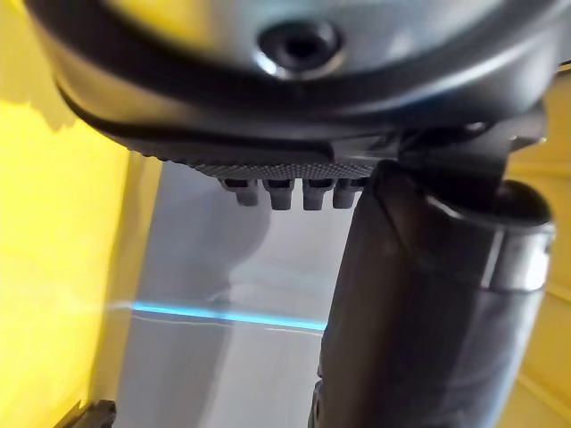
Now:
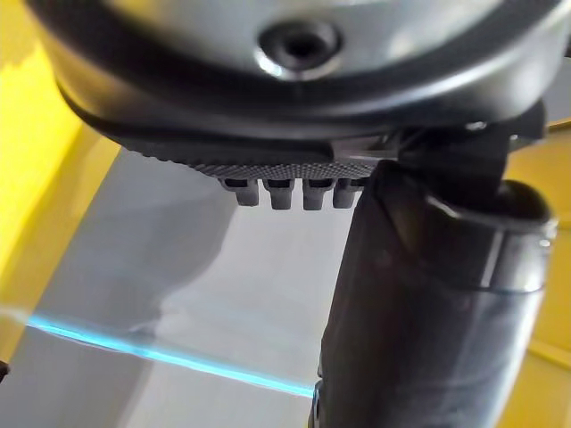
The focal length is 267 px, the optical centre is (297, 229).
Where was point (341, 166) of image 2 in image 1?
on the gripper
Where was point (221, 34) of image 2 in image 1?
moved
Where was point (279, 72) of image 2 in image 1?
moved
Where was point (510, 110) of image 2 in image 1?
moved
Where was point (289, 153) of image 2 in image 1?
on the gripper
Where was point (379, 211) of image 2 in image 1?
on the gripper
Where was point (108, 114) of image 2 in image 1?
on the gripper
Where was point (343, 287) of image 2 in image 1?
on the gripper
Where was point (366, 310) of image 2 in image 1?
on the gripper
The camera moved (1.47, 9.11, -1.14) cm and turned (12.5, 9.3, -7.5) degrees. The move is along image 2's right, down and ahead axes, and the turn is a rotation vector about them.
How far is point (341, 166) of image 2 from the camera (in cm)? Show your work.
In image 1: it moves with the camera, so can't triangulate
Depth ≈ 7.5 cm
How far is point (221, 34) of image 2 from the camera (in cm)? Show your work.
In image 1: it moved, so can't triangulate
Depth ≈ 4.2 cm
